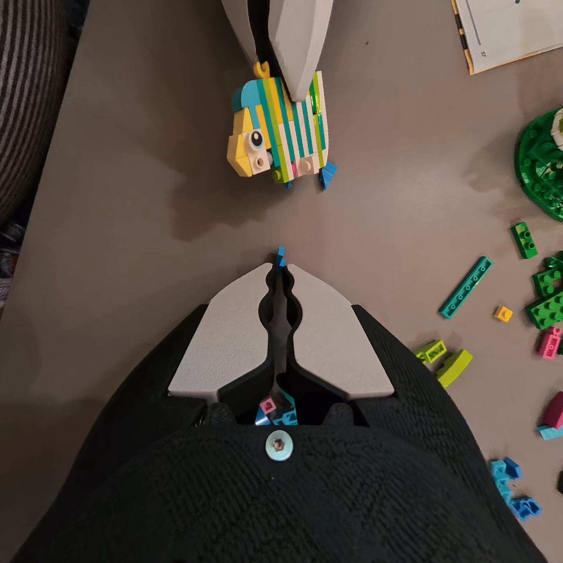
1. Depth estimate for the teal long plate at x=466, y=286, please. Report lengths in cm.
It's roughly 15.6 cm from the lens.
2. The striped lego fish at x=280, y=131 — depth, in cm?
The striped lego fish at x=280, y=131 sits about 10.4 cm away.
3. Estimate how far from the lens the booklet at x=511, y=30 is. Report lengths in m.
Looks like 0.152 m.
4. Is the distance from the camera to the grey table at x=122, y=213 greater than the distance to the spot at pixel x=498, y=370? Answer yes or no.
No
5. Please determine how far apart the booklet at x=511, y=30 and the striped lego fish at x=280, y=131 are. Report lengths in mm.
Approximately 182 mm.
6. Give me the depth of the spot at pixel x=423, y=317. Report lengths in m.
Approximately 0.158 m.
